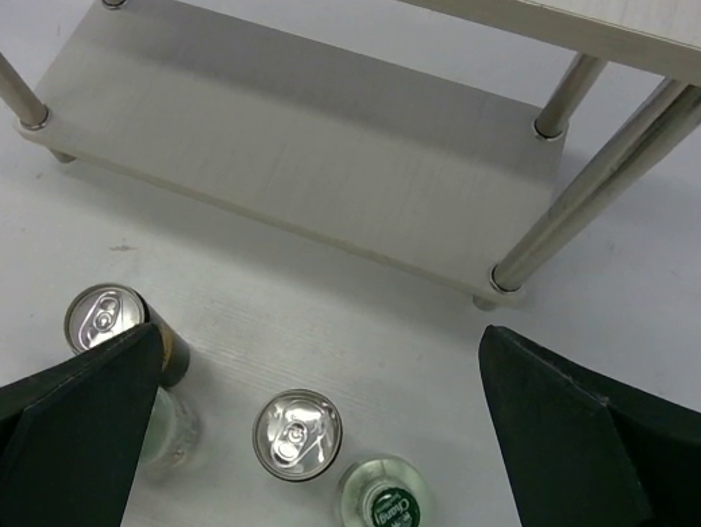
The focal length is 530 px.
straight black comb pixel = straight black comb not visible
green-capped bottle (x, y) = (x=384, y=510)
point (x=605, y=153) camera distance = 27.4 centimeters
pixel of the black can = (x=297, y=435)
